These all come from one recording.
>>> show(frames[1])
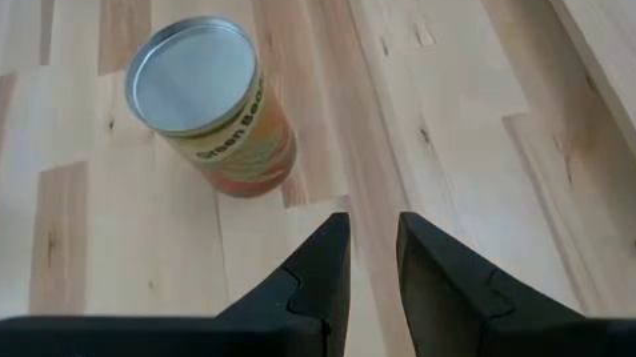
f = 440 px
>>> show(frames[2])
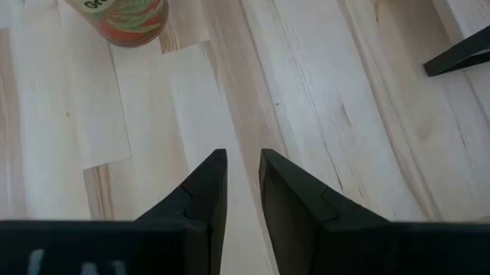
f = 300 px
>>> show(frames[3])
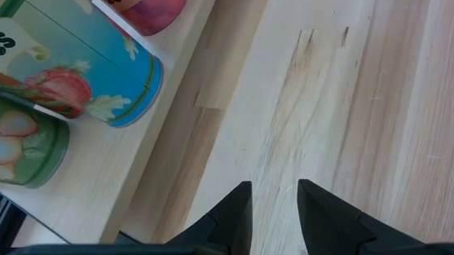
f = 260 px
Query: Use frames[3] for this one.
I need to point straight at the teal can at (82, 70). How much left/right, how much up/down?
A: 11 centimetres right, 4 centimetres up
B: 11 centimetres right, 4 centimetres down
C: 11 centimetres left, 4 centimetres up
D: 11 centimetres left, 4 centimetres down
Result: C: 11 centimetres left, 4 centimetres up
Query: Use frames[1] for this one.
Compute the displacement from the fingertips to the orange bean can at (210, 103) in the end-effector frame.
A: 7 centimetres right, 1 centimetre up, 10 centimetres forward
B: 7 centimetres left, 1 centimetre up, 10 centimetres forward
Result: B: 7 centimetres left, 1 centimetre up, 10 centimetres forward
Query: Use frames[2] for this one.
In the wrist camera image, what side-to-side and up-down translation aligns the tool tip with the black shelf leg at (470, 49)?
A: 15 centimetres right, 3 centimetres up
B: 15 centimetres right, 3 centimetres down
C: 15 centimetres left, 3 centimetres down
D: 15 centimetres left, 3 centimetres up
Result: A: 15 centimetres right, 3 centimetres up
